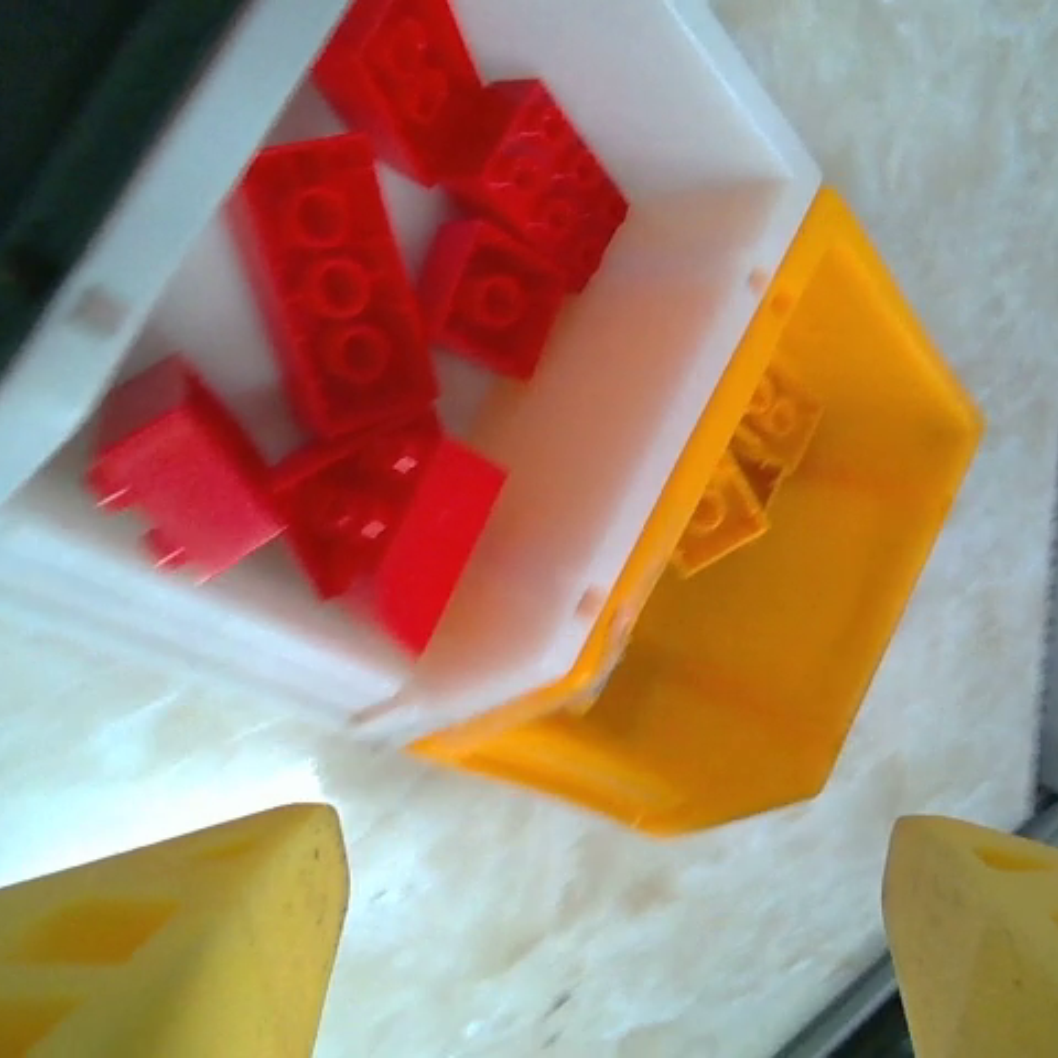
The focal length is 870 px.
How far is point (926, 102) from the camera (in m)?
0.364
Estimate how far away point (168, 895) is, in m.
0.071
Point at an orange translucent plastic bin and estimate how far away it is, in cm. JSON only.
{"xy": [803, 662], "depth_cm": 29.1}
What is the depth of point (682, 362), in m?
0.209
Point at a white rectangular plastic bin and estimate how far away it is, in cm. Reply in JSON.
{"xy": [607, 419], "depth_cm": 21.5}
